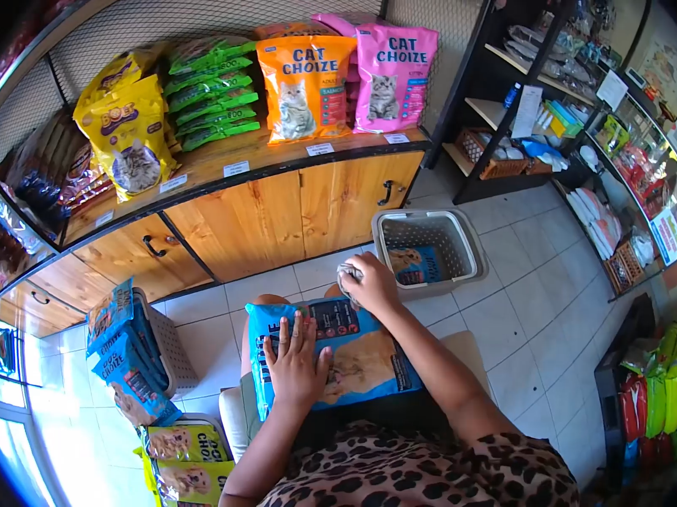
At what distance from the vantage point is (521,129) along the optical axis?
74.6cm

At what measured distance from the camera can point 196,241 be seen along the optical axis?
0.681m

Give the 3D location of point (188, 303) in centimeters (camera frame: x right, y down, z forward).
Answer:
(-63.4, 21.1, 95.1)

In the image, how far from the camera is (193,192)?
49.9 centimetres

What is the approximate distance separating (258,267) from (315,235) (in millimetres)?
273

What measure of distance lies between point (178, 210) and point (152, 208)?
80mm

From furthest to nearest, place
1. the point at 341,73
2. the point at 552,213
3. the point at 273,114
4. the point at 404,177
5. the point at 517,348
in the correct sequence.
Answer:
the point at 552,213
the point at 517,348
the point at 404,177
the point at 273,114
the point at 341,73

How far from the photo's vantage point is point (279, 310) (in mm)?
442

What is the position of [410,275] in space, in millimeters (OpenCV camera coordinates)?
(266, 81, 938)

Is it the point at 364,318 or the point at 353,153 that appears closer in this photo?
the point at 364,318

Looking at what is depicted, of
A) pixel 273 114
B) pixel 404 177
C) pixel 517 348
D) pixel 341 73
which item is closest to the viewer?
pixel 341 73

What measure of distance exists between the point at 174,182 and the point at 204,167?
0.274 feet

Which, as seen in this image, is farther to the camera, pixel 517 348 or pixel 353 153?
pixel 517 348

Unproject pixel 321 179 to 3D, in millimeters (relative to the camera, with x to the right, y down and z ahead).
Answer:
(-45, -192, 654)

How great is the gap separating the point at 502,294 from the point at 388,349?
36.23 inches

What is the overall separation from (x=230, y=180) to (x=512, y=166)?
1.286 metres

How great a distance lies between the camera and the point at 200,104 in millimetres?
465

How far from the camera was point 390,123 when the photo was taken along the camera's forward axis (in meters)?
0.593

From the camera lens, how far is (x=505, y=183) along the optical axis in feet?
3.991

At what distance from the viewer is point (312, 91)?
1.544 ft

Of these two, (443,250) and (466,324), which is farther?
(443,250)

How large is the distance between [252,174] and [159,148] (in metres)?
0.238

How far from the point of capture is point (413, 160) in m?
0.694
